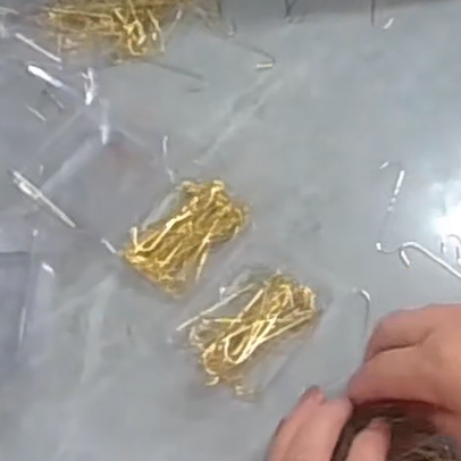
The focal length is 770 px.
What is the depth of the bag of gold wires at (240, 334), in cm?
41.2
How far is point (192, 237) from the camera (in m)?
0.430
